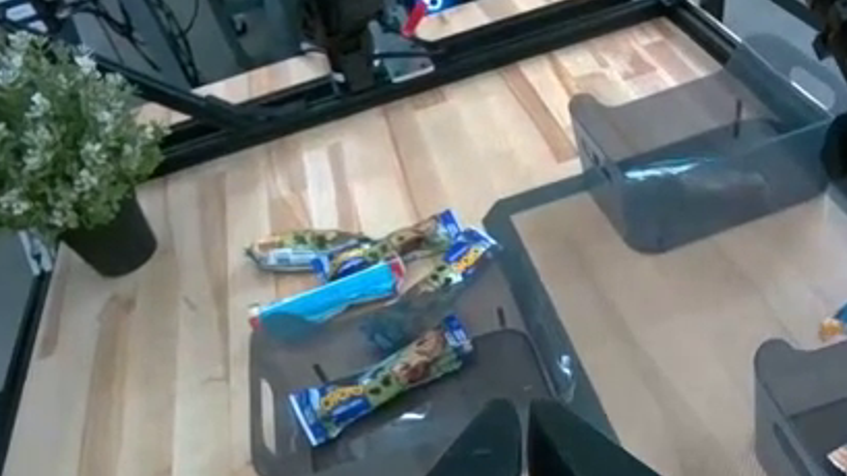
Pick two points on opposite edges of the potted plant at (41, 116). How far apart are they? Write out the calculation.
Real size: about 16.2 cm
Edge pixels: (13, 228), (60, 41)
Size in pixels = sqrt((60 - 13)^2 + (228 - 41)^2) = 193 px
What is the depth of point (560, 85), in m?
0.73
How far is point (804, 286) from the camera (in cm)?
49.3
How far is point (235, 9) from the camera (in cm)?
265.9
